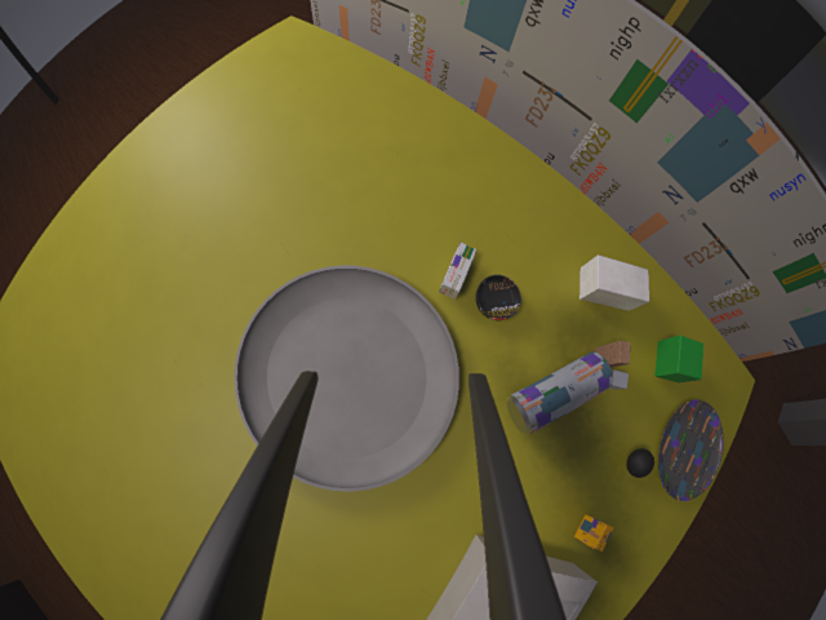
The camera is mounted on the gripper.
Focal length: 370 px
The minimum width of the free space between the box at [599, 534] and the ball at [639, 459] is 7.6 cm.
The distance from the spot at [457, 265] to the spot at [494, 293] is 6.6 cm.
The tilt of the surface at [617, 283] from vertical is 90 deg.
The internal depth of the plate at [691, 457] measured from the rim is 1.1 cm.
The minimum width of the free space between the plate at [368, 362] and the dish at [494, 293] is 5.0 cm.
